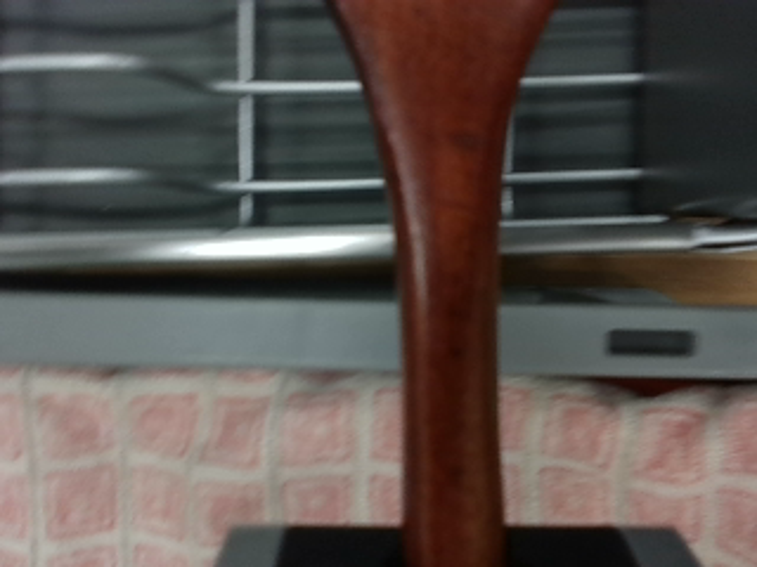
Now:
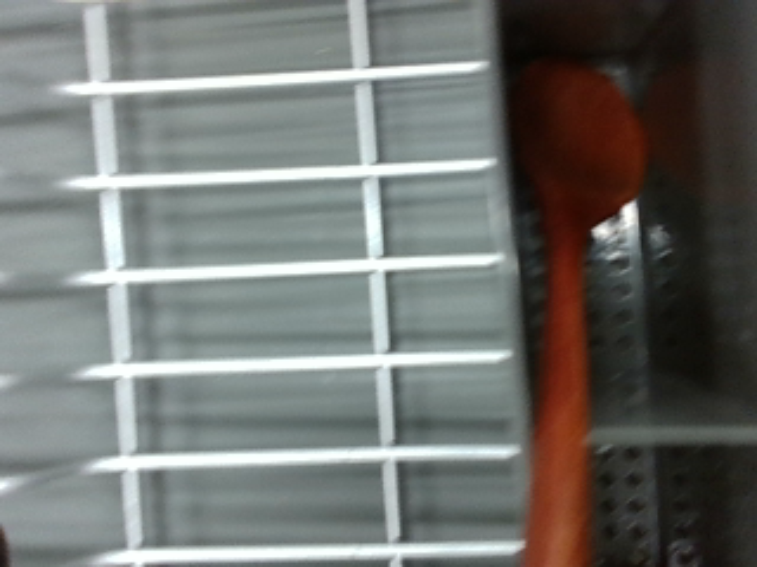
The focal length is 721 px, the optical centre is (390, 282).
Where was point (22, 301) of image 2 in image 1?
out of view
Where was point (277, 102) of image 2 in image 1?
out of view
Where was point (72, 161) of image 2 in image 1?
out of view
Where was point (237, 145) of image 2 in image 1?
out of view
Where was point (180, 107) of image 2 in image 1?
out of view
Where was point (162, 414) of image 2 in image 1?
out of view
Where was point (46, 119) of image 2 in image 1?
out of view
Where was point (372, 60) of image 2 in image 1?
out of view
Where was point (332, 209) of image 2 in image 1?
out of view
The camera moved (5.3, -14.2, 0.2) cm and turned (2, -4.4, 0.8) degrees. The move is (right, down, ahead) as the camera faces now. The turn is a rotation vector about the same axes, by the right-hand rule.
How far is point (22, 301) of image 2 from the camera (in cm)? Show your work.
Same point in image 1: out of view, so can't triangulate
Estimated depth ~ 25.5 cm
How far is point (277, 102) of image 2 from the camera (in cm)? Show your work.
Same point in image 1: out of view, so can't triangulate
Estimated depth ~ 24.4 cm
